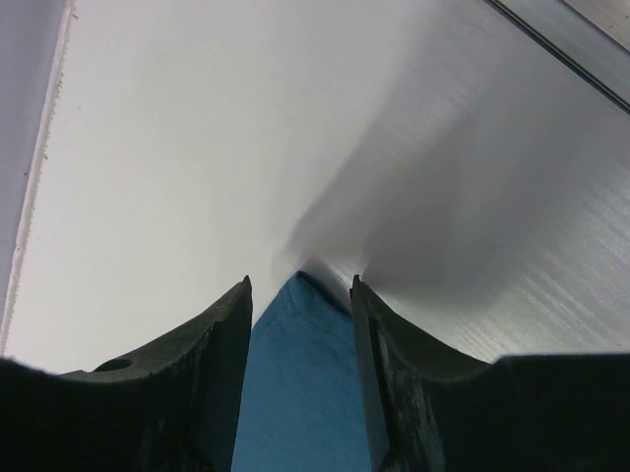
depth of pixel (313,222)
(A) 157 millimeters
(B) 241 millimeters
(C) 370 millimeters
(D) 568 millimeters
A
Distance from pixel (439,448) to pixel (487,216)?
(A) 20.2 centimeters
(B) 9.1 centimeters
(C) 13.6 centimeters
B
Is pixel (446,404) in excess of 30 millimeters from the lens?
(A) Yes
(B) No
A
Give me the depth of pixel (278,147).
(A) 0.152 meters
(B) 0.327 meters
A
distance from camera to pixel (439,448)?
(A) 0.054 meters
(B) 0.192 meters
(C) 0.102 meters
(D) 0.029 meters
A
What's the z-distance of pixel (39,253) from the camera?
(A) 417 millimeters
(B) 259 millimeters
B
